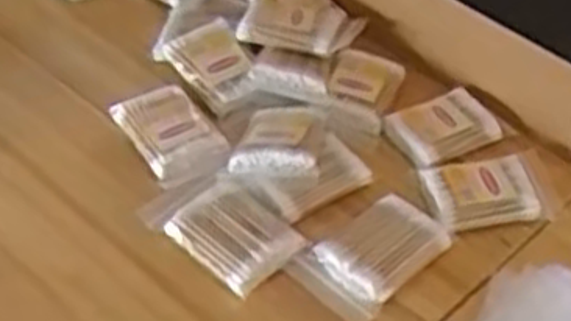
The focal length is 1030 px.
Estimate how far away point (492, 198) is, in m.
0.717
